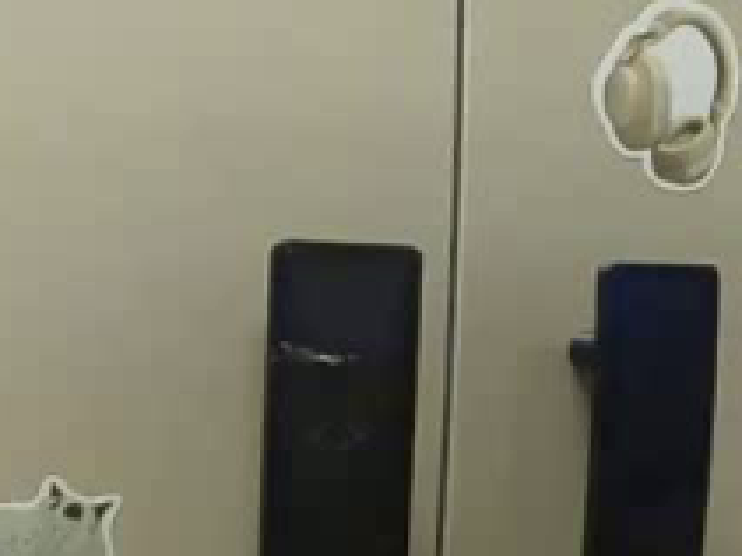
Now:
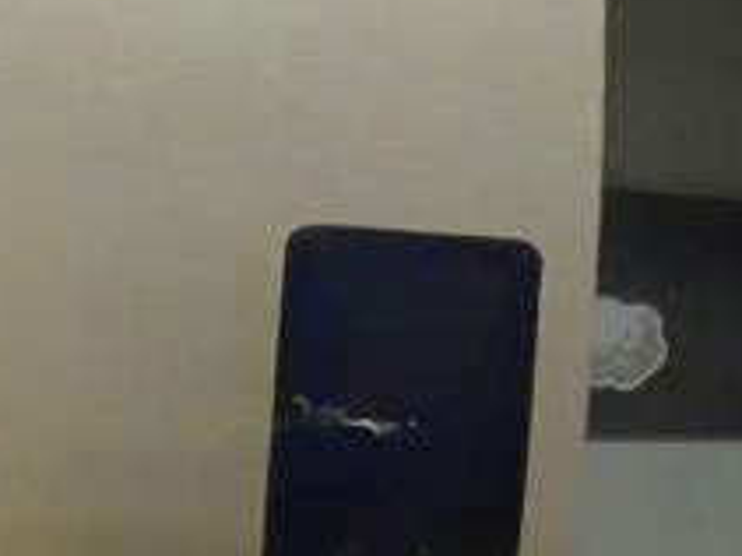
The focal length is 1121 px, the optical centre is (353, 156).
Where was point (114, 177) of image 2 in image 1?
[134, 204]
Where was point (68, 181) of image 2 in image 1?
[103, 207]
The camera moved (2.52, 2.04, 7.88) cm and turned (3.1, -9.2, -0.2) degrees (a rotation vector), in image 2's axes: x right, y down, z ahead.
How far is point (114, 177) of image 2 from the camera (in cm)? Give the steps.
Same point in image 1: (134, 204)
Lens distortion: small
With the camera's turn undone = (134, 204) rotated by (-3.1, 9.2, 0.2) degrees = (316, 263)
Shift in x = 316 - 114 = 202 px
Pixels from centre = 316 - 353 = -37 px
Depth = (focal length · move right - pixels from centre · move ahead) / shift = (1121 · 2.52 - (-37) · 7.88) / 202 = (2824.92 - (-291.56)) / 202 = 3116.48 / 202 = 15.4 cm
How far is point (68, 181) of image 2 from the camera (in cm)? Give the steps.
Same point in image 1: (103, 207)
Lens distortion: too large to triangulate
Estimated depth ≈ 15.4 cm
